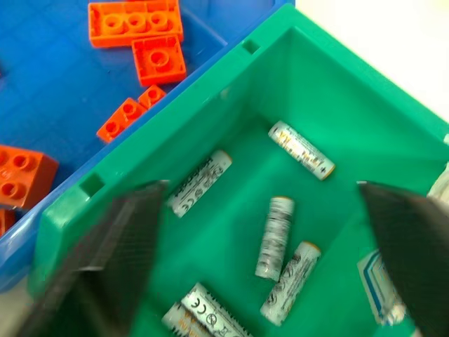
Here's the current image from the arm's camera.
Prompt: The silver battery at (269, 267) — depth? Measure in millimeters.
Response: 169

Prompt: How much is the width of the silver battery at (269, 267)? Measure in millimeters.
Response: 15

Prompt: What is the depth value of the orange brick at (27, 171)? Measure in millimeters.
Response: 151

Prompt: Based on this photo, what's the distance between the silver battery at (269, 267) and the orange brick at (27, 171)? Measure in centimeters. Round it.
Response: 15

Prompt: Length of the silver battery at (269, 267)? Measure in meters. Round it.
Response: 0.05

